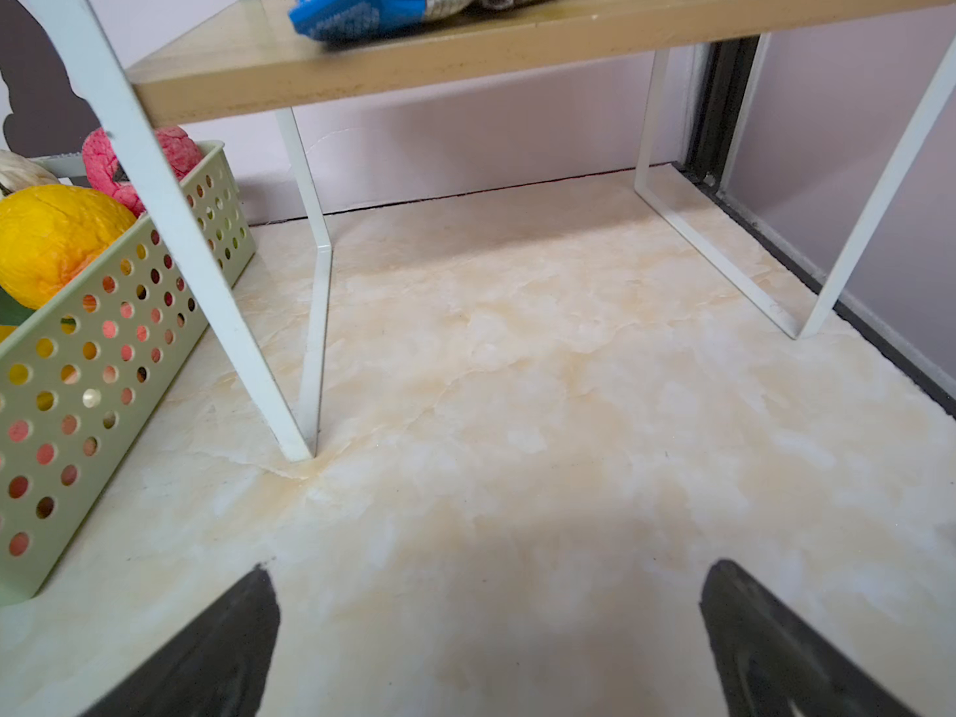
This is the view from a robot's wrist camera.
(1) Which side edge, right or left, would the yellow fruit at x=51, y=226 leave the frame through if it took the longest horizontal path out?
a. right
b. left
Solution: a.
(2) Which side border of the image, left or right, has less space between it and the yellow fruit at x=51, y=226?
a. right
b. left
Solution: b.
